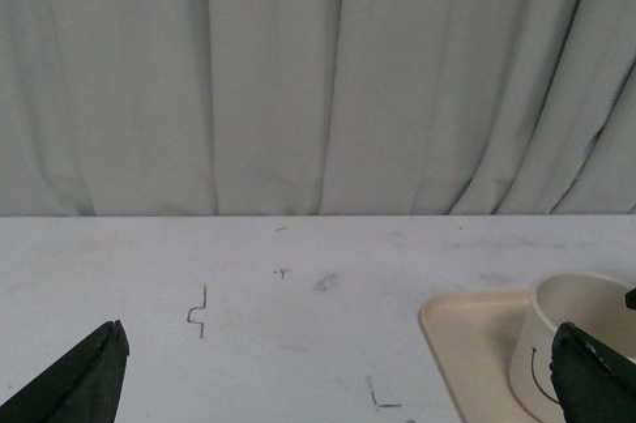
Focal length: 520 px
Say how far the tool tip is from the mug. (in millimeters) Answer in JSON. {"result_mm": 370}
